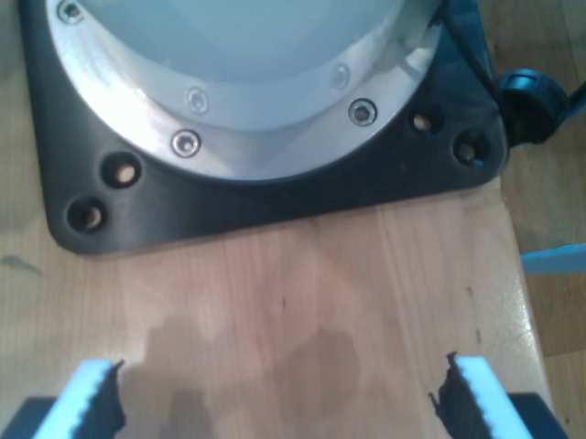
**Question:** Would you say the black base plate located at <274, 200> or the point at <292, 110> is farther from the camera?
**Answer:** The black base plate located at <274, 200>.

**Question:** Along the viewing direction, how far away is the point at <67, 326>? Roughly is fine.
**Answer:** Approximately 7 inches.

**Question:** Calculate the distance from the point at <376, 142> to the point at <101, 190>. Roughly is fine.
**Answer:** Approximately 3 inches.

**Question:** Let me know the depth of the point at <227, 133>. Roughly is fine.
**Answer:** Approximately 6 inches.

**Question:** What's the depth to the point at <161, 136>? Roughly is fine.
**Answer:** Approximately 6 inches.

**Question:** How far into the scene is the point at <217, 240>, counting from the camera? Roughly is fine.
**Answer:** Approximately 7 inches.

